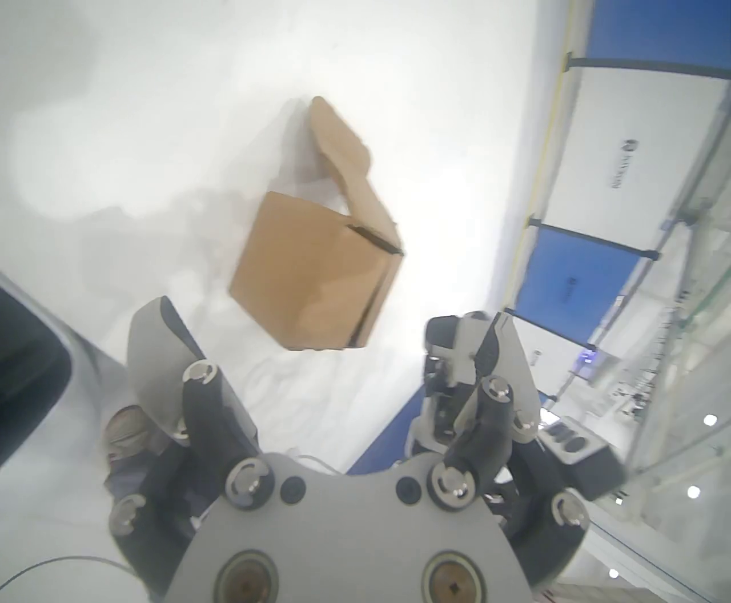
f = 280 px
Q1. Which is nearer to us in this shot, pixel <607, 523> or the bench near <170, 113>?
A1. the bench near <170, 113>

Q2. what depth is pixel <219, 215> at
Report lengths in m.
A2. roughly 0.178 metres

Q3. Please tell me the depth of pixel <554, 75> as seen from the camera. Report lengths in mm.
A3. roughly 1934 millimetres

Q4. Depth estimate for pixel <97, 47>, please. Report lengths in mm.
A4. roughly 106 millimetres

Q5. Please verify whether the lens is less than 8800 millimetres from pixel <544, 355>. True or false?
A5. true

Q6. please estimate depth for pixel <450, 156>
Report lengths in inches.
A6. roughly 13.1 inches

